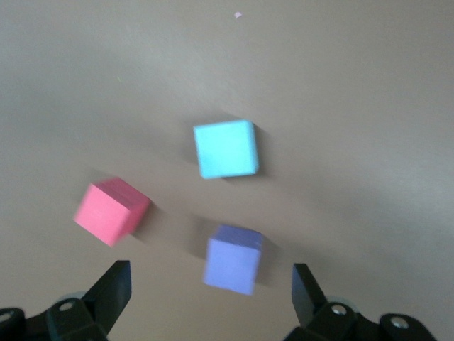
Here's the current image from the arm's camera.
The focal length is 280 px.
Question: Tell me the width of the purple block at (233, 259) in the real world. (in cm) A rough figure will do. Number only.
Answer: 6

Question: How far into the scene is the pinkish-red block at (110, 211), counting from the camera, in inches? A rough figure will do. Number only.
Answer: 14

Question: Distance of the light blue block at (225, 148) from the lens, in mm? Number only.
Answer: 308

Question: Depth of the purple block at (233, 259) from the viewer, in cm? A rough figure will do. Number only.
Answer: 33

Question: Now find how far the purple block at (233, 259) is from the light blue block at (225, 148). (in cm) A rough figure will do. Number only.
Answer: 13

